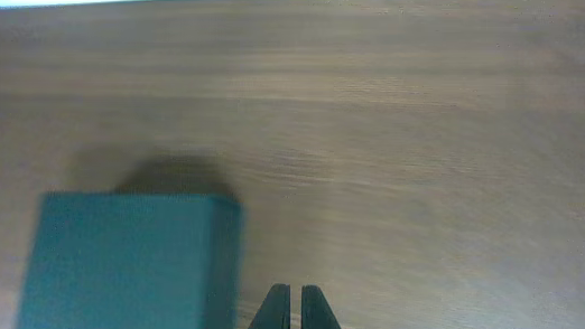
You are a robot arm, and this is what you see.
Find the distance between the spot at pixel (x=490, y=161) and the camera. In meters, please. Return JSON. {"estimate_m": 0.37}
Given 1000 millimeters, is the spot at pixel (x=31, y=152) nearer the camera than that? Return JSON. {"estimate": true}
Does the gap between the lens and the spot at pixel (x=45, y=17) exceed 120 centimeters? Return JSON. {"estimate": false}
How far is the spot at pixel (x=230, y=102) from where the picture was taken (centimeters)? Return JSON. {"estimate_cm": 45}
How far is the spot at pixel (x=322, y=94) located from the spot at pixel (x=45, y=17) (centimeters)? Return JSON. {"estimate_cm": 47}
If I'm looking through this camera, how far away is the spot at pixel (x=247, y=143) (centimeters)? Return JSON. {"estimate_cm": 44}
